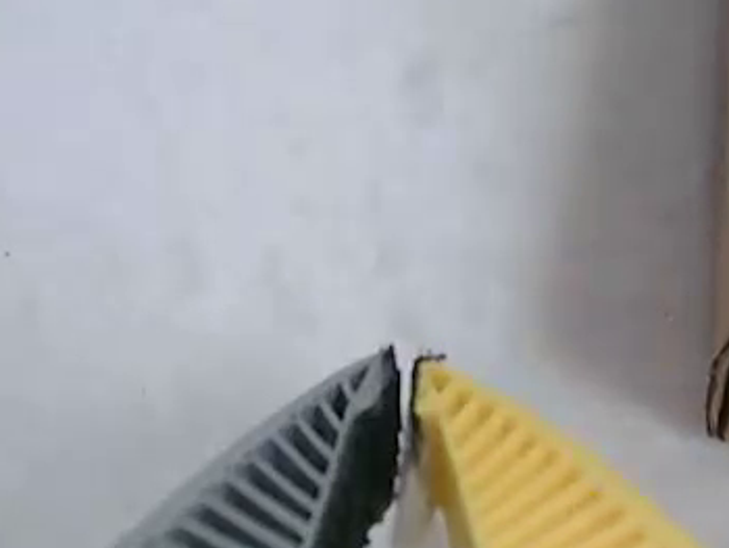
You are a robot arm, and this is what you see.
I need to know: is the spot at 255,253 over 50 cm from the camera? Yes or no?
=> no
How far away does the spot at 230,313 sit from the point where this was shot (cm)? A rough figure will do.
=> around 21 cm
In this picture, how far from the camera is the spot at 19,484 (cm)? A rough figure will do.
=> around 21 cm
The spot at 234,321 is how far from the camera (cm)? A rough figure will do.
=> around 21 cm
